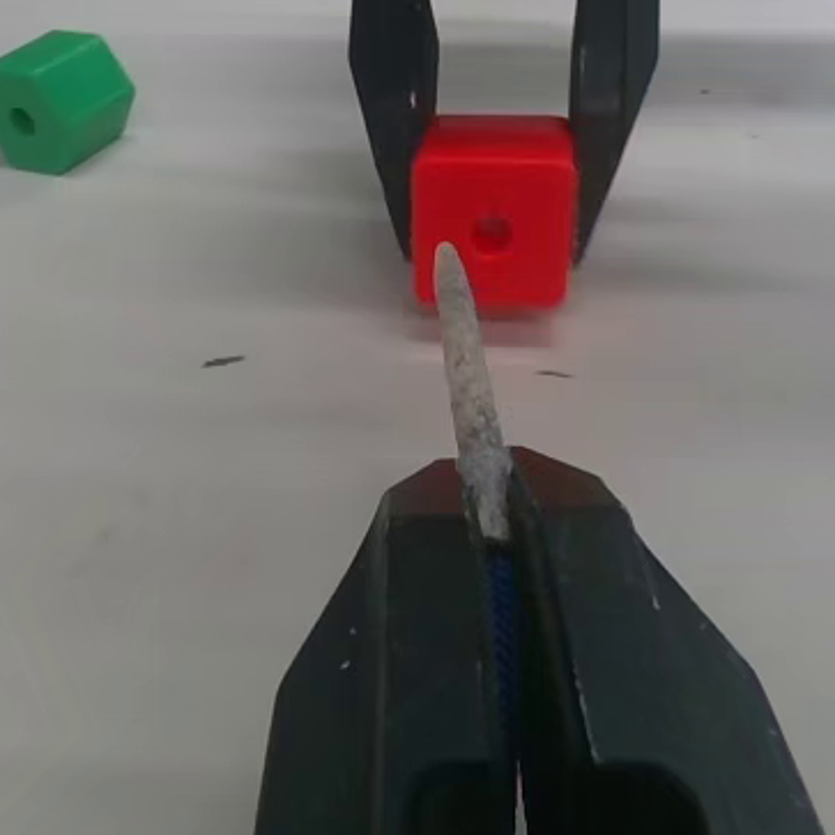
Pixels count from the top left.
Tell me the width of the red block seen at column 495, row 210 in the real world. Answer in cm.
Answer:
about 3.0cm
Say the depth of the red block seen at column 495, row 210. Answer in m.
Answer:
about 0.162m
